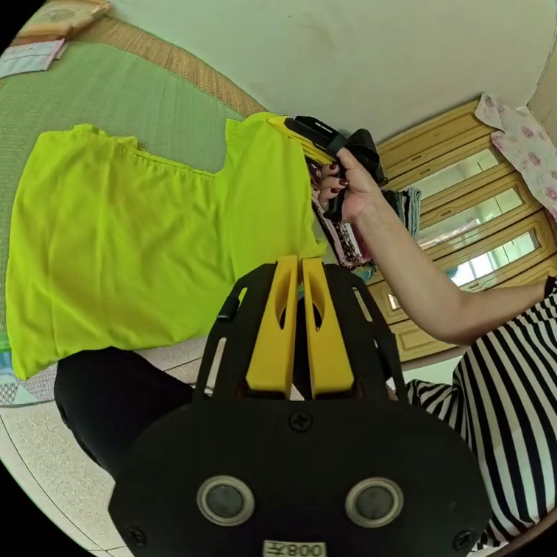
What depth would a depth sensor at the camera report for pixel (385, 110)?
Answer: Approx. 6.4ft.
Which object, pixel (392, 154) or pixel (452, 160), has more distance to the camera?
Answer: Pixel (392, 154).
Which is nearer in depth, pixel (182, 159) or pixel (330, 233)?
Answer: Pixel (182, 159).
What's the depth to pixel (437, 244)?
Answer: Approx. 7.7ft.
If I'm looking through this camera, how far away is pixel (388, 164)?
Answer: Approx. 8.4ft.
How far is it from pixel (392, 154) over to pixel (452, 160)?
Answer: Approx. 3.1ft.
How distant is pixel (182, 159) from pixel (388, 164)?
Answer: Approx. 9.9ft.
